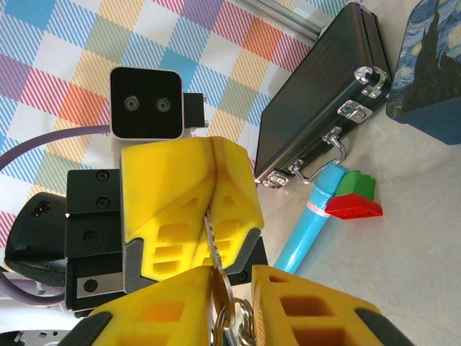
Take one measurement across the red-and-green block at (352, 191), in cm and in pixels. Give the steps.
Physical size ≈ 5.7 cm
Edge pixels: (350, 172), (355, 218)
Size in the image = √((355 − 350)² + (218 − 172)²) = 46 px
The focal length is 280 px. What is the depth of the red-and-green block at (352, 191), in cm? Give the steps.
Distance from the camera = focal length × physical size / size in the image = 280 × 5.7 / 46 = 34.7 cm
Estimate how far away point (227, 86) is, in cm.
75.2
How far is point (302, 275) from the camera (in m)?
0.42
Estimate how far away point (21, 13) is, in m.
0.63
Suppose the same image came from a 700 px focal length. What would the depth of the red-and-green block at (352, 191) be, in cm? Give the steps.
Distance from the camera = focal length × physical size / size in the image = 700 × 5.7 / 46 = 86.7 cm
